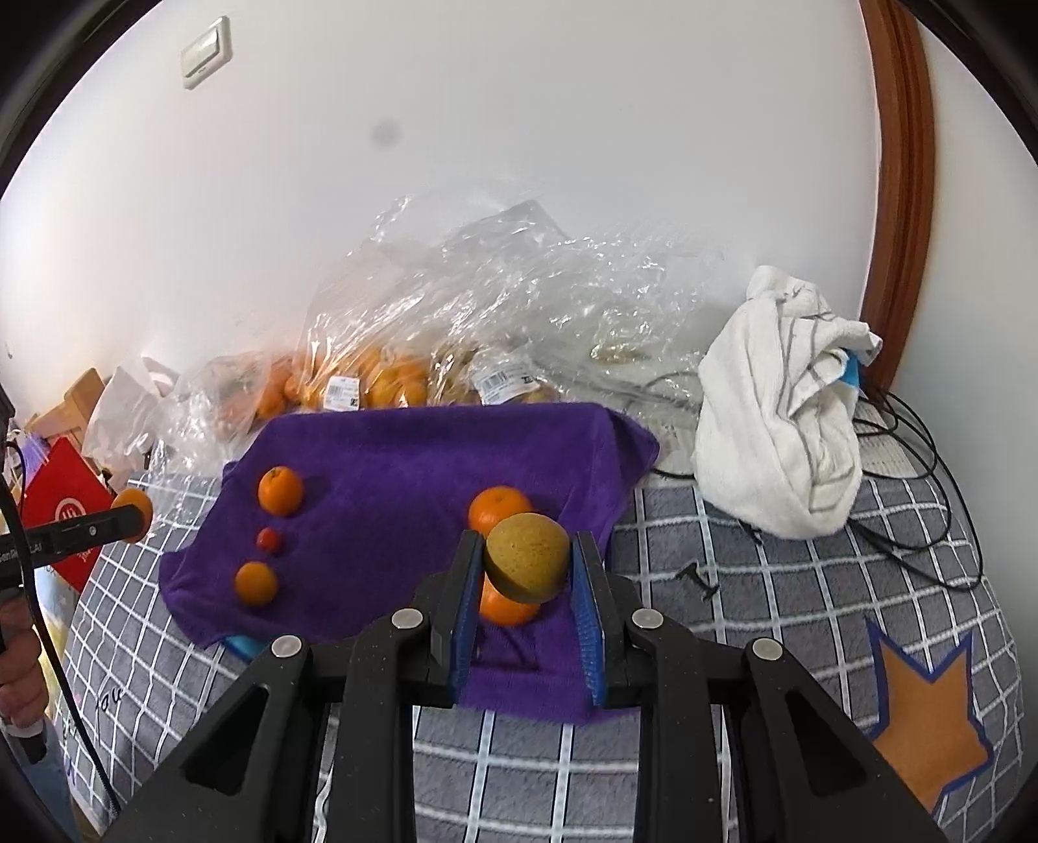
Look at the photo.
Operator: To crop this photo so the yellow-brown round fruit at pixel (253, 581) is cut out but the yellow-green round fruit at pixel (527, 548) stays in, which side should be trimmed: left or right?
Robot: left
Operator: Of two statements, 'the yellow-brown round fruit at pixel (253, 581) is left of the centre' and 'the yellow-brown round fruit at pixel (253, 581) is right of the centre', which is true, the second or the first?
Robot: the first
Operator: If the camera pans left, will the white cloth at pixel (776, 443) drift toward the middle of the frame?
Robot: no
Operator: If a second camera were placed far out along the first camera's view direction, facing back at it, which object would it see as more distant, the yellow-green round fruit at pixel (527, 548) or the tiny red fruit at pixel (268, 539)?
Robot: the yellow-green round fruit
